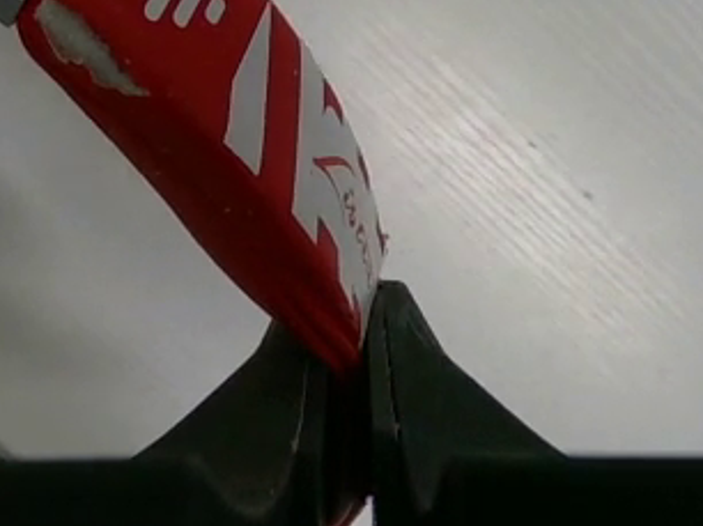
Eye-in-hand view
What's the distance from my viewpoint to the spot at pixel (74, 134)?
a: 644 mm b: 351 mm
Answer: b
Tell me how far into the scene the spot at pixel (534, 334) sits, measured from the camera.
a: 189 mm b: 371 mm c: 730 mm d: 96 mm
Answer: b
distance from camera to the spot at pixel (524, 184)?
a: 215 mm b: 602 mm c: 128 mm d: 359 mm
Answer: d
